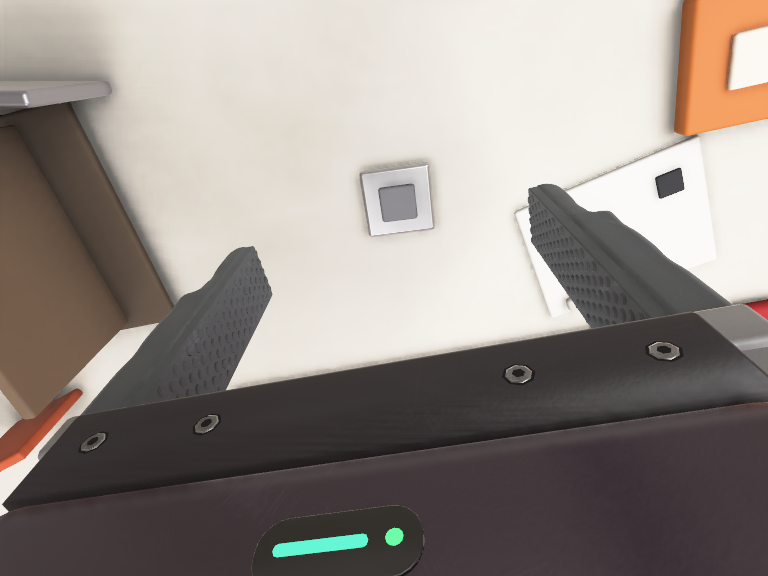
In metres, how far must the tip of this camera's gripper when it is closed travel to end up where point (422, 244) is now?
0.06

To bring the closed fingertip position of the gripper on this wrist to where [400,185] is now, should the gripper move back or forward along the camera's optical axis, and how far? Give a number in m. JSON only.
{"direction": "forward", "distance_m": 0.036}

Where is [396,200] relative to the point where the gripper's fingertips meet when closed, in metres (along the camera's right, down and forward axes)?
(0.003, -0.026, 0.039)

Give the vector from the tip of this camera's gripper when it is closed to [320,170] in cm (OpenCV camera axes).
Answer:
(-3.5, -4.1, 4.0)

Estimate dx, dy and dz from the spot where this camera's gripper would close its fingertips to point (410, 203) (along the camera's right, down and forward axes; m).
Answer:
(0.010, -0.024, 0.039)

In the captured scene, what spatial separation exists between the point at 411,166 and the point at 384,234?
38 millimetres

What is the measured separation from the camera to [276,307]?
10.32 inches

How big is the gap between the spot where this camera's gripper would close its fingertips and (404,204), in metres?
0.05

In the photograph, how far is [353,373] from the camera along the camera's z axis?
0.08 meters

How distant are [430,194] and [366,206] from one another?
33 millimetres

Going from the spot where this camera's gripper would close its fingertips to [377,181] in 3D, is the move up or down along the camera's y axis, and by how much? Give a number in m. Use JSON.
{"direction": "up", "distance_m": 0.035}

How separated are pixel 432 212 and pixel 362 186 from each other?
0.04m

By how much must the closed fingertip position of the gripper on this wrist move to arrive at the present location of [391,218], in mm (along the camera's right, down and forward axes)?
(0, -17, 43)

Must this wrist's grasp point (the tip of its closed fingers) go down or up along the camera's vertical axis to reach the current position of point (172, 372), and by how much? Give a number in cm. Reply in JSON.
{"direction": "down", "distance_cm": 4.0}

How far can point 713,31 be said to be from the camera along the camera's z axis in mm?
184

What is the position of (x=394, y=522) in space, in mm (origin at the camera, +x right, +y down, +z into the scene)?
(1, 26, 50)

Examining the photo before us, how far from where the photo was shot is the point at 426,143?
21.7 centimetres

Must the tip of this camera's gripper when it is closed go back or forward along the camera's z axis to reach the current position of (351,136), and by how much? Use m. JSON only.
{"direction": "forward", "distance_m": 0.032}

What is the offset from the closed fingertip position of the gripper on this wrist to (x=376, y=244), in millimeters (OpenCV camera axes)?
(-7, -6, 58)

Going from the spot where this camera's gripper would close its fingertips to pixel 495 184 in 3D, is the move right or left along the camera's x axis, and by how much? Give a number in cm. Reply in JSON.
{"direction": "right", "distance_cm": 5.3}
